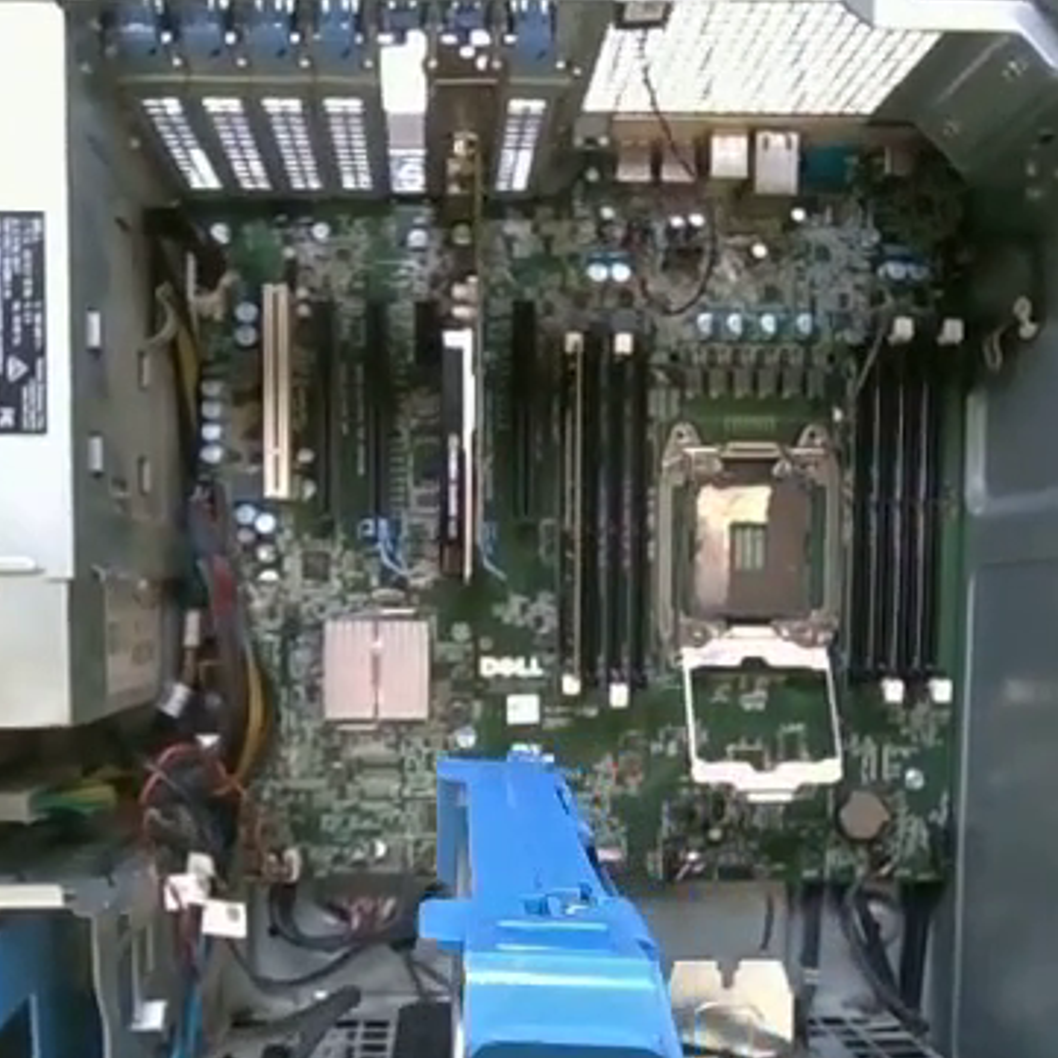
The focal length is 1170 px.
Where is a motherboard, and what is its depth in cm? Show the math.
Location: (584, 473)
Edge pixels: (230, 515), (956, 515)
Apparent span = 956 - 230 = 726 px
Actual span: about 30.9 cm
Distance = focal length * actual span / apparent span = 1170 * 30.9 / 726 = 49.8 cm
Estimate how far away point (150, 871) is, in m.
0.435
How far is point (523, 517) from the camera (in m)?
0.490
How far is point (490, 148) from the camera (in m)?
0.428
